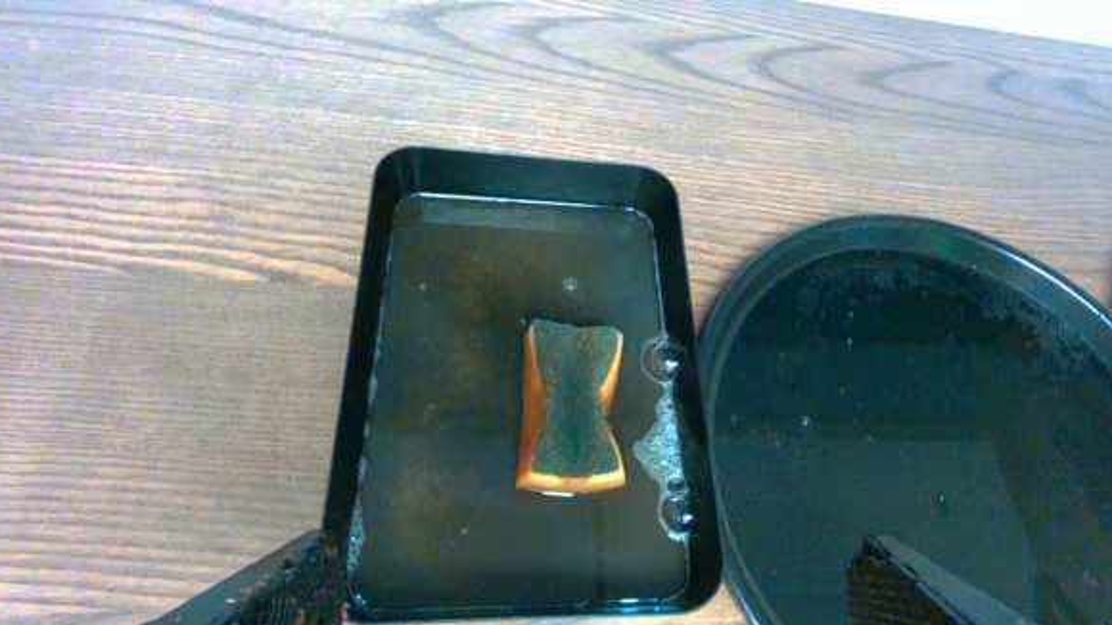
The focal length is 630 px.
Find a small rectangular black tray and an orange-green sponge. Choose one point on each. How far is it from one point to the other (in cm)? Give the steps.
Small rectangular black tray: at (363, 384), depth ≈ 33.6 cm
Orange-green sponge: at (574, 405), depth ≈ 33.2 cm
Offset in the image plane ≈ 11.5 cm
Depth offset = 33.6 - 33.2 = 0.4 cm
Straight-line distance = √(offset in the image plane² + depth offset²) = √(11.5² + 0.4²) = 11.5 cm
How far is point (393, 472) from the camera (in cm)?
32.7
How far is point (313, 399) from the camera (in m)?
0.342
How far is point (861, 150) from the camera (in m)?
0.509
